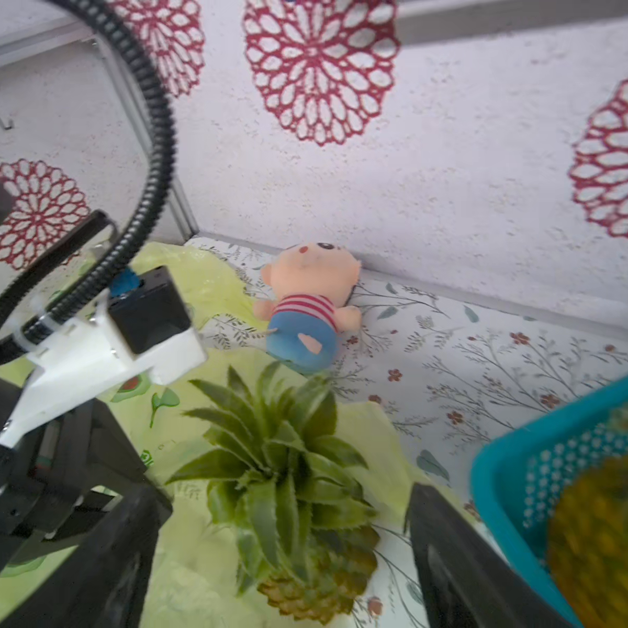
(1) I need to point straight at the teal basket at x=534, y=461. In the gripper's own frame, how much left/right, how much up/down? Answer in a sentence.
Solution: You'd move 0.168 meters to the right and 0.105 meters down.
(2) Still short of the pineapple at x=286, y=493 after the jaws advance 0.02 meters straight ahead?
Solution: yes
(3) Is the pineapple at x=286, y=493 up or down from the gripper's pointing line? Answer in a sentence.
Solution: For pointing at the pineapple at x=286, y=493, the required vertical shift in the gripper's own frame is down.
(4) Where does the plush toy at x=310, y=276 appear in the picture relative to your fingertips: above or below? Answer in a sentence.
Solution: The plush toy at x=310, y=276 appears above the fingertips in the picture.
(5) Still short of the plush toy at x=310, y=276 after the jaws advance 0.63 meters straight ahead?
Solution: no
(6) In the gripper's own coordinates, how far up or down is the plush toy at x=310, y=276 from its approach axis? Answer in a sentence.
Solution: The up/down move of the end effector in its own frame that lines it up with the plush toy at x=310, y=276 is 0.071 meters down.
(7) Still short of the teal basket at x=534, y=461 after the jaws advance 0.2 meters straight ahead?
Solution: no
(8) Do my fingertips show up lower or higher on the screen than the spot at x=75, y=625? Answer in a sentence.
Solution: In the camera image, the fingertips appear higher than the spot at x=75, y=625.
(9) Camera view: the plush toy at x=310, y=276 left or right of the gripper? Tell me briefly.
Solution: Easy: right.
